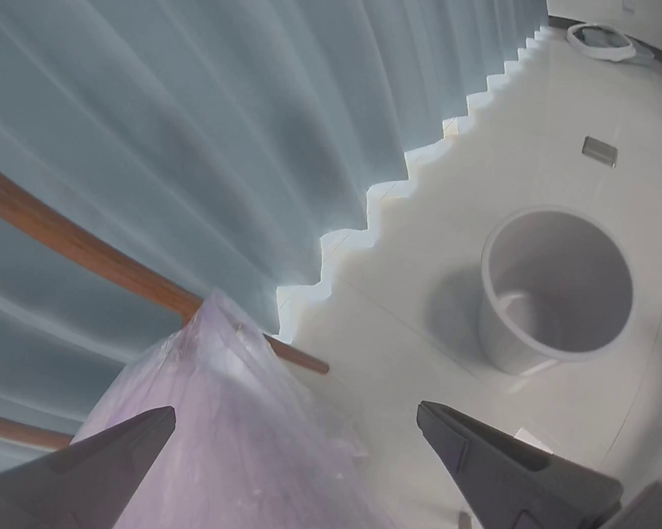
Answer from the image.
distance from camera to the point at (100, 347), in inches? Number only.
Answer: 12.7
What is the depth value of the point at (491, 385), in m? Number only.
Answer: 0.438
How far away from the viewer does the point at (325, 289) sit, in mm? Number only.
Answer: 696
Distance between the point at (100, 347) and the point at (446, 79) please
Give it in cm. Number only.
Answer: 111.5
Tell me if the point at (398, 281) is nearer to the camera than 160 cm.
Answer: Yes.
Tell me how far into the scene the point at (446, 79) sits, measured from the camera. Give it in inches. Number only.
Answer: 27.7
